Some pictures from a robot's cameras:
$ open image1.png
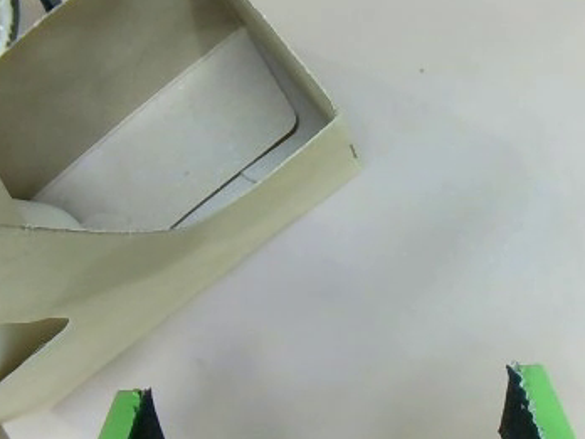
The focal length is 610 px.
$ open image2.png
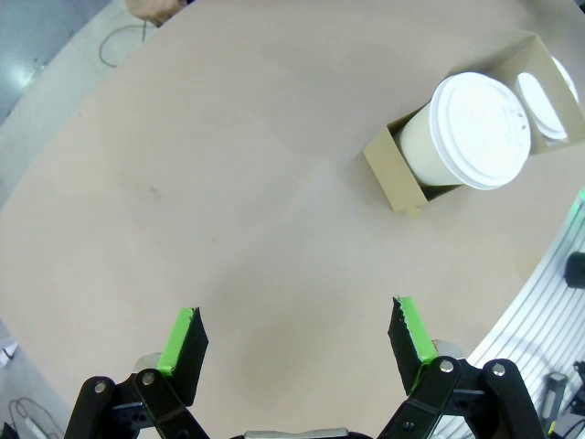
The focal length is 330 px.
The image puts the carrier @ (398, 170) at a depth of 0.30 m.
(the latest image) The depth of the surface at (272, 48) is 0.38 m.
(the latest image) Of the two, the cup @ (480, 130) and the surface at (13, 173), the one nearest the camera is the cup @ (480, 130).
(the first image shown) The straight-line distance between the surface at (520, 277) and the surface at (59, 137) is 0.19 m.
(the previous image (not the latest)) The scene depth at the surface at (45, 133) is 0.23 m.
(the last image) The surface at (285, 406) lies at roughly 0.36 m from the camera.
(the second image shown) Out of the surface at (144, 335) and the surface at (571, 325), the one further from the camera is the surface at (571, 325).
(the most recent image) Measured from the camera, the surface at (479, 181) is 0.20 m away.
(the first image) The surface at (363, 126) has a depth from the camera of 0.25 m.
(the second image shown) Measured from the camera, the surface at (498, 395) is 0.07 m away.
